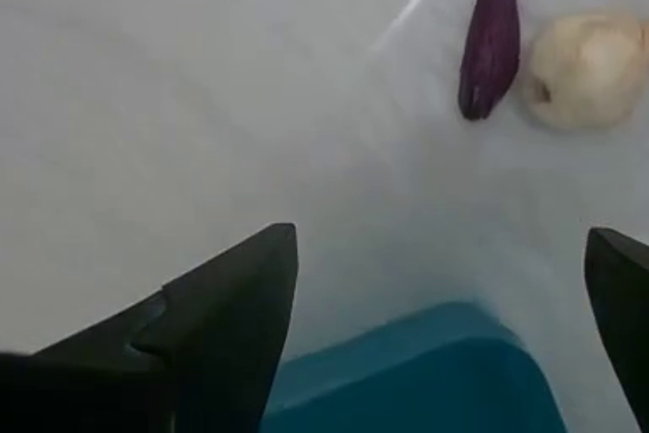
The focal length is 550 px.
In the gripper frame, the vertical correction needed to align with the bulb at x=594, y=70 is 0.8 in up.
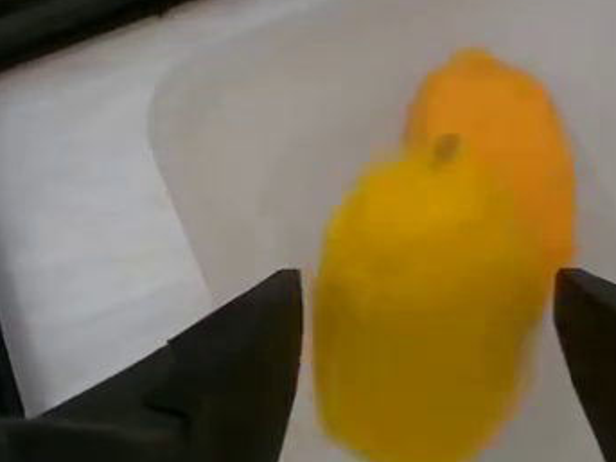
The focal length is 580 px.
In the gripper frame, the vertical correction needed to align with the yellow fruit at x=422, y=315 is 0.2 in down.
